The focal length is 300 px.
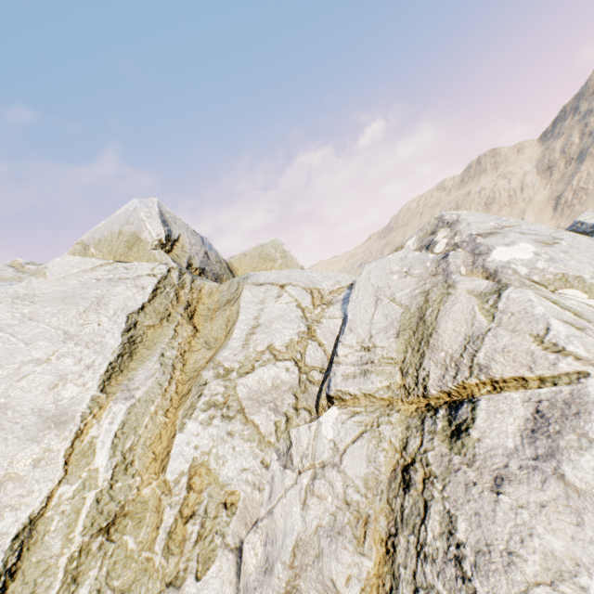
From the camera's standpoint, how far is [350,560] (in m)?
3.72

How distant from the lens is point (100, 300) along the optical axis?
24.9 feet

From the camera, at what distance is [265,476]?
5.57 meters

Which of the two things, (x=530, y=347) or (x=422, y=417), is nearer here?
(x=530, y=347)

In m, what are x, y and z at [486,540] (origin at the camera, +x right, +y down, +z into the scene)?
(1.78, 2.28, 2.78)

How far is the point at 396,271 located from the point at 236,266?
10333 mm

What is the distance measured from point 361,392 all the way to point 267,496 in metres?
2.32

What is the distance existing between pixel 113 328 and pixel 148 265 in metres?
2.27

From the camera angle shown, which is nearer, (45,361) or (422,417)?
(422,417)

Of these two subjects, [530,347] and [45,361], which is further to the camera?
[45,361]

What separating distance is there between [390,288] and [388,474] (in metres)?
3.20

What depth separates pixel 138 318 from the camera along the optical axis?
297 inches

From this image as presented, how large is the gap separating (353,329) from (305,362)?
77.9 inches

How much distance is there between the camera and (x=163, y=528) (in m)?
4.90

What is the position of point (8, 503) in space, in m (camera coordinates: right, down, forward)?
(-4.44, 3.18, 4.57)

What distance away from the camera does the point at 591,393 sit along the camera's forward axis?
276 cm

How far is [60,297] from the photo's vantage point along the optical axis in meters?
7.44

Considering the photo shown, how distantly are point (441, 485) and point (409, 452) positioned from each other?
605 mm

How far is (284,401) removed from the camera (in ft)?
21.7

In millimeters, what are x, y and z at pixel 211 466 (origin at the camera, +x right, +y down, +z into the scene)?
(-1600, 3157, 5535)

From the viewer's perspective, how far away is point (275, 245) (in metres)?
14.8

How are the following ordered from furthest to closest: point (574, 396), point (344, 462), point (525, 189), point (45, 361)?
point (525, 189), point (45, 361), point (344, 462), point (574, 396)

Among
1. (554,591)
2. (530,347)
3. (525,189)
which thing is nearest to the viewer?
(554,591)
